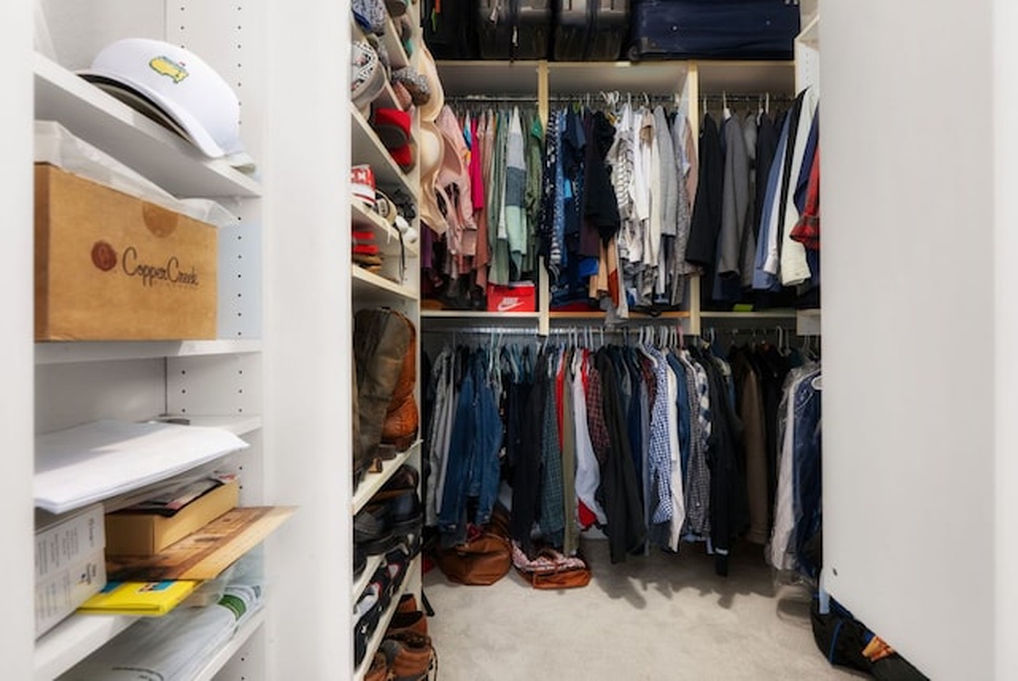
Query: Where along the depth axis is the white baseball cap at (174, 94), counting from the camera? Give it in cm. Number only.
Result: 79.8
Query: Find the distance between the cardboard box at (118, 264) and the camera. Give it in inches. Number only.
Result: 27.4
